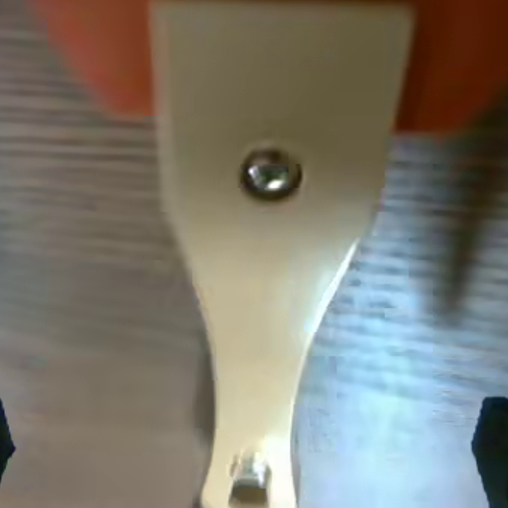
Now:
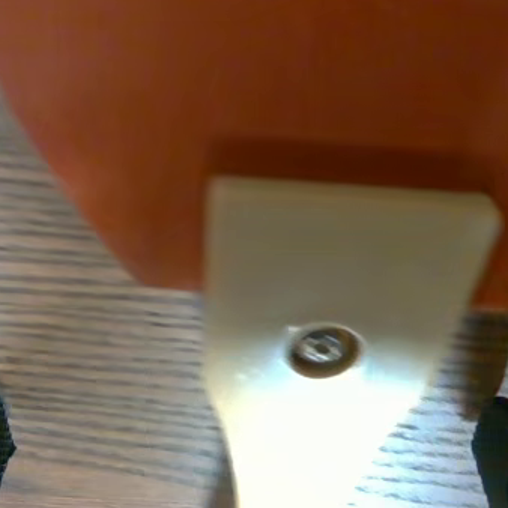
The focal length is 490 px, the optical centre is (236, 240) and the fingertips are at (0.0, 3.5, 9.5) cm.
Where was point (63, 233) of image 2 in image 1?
[55, 92]
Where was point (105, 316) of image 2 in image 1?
[95, 178]
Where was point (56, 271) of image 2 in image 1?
[50, 131]
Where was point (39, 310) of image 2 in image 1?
[36, 172]
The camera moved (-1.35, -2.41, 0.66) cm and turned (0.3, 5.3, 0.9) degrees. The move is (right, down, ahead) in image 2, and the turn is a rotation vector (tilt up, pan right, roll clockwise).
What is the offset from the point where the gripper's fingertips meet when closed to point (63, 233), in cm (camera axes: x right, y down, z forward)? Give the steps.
Match in image 1: (55, 92)
Lens distortion: small
With the camera's turn undone = (55, 92) rotated by (-0.3, -5.3, -0.9) degrees = (-1, 92)
Disparity in y = 92 - 233 = -141 px
Pixels from centre = 92 - 240 = -148 px
Depth = (focal length × move down - pixels from centre × move ahead) / disparity = (490 × (-2.41) - (-148) × 0.66) / (-141) = (-1180.9 - (-97.68)) / (-141) = -1083.22 / (-141) = 7.7 cm
Right of the camera = (x - centre x) × depth / focal length = (63 - 236) × 7.7 / 490 = -2.7 cm
Down from the camera = (y - centre y) × depth / focal length = (233 - 240) × 7.7 / 490 = -0.1 cm
Offset = (right, down, depth) - fingertips = (-2.7, -0.1, 7.7) - (0.0, 3.5, 9.5) = (-2.7, -3.6, -1.8) cm
Would the fingertips close on that exact spot? no
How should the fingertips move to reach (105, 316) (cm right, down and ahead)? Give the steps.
Match in image 1: (95, 178)
Lens distortion: small
With the camera's turn undone = (95, 178) rotated by (-0.3, -5.3, -0.9) degrees = (44, 181)
Disparity in y = 181 - 316 = -135 px
Pixels from centre = 181 - 240 = -59 px
Depth = (focal length × move down - pixels from centre × move ahead) / disparity = (490 × (-2.41) - (-59) × 0.66) / (-135) = (-1180.9 - (-38.94)) / (-135) = -1141.96 / (-135) = 8.5 cm
Right of the camera = (x - centre x) × depth / focal length = (105 - 236) × 8.5 / 490 = -2.3 cm
Down from the camera = (y - centre y) × depth / focal length = (316 - 240) × 8.5 / 490 = 1.3 cm
Offset = (right, down, depth) - fingertips = (-2.3, 1.3, 8.5) - (0.0, 3.5, 9.5) = (-2.3, -2.2, -1.0) cm
Would the fingertips close on that exact spot? no
